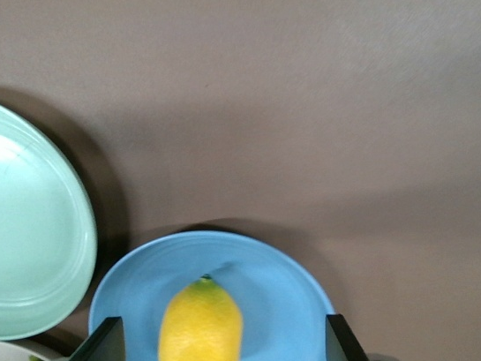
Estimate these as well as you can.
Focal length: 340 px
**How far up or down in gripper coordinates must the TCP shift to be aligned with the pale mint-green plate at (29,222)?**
The up/down move of the end effector in its own frame that lines it up with the pale mint-green plate at (29,222) is 2.6 centimeters up.

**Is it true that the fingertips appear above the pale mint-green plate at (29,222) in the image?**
No.

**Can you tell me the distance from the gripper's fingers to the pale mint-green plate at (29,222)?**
The pale mint-green plate at (29,222) is 19.6 centimeters away.

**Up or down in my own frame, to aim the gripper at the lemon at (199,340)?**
To aim directly at the lemon at (199,340), the end effector must shift, in its own frame, down.

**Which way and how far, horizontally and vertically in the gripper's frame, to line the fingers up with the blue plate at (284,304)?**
In the gripper's frame, pointing the fingers straight at the blue plate at (284,304) calls for a shift of 4.1 centimeters right and 4.1 centimeters down.

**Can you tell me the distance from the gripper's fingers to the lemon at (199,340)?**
The lemon at (199,340) is 7.7 centimeters away.

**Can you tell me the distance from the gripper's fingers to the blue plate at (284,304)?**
The blue plate at (284,304) is 12.1 centimeters away.

